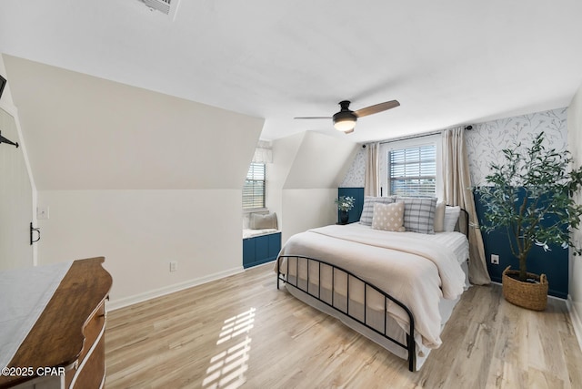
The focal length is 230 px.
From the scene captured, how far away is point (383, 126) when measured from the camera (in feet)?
11.2

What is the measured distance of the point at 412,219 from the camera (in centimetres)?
319

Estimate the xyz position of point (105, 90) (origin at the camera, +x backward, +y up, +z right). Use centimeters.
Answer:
(-204, 93, -165)

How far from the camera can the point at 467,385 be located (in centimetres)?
154

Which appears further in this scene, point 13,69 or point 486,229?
point 486,229

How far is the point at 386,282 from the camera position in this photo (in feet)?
6.09

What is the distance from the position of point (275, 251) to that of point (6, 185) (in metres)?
3.33

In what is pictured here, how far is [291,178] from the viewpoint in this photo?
14.0 ft

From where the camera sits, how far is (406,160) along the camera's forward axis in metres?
4.14

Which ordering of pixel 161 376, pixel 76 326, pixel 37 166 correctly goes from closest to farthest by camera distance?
1. pixel 76 326
2. pixel 161 376
3. pixel 37 166

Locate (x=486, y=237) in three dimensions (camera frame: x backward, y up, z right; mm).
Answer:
(-3203, -601, 2755)

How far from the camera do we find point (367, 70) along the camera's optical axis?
1.85 m

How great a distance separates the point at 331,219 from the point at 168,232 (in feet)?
11.3

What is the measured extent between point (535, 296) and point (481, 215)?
1.14 meters

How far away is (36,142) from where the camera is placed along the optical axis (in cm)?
201

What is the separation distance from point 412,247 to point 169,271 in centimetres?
291

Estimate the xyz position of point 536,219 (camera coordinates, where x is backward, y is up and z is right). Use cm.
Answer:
(-250, -27, 269)

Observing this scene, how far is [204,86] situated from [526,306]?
4.04 m

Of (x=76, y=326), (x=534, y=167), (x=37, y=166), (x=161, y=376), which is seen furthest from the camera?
(x=534, y=167)

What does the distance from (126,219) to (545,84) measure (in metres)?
4.51

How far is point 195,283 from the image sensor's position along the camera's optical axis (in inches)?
124

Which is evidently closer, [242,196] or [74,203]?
[74,203]
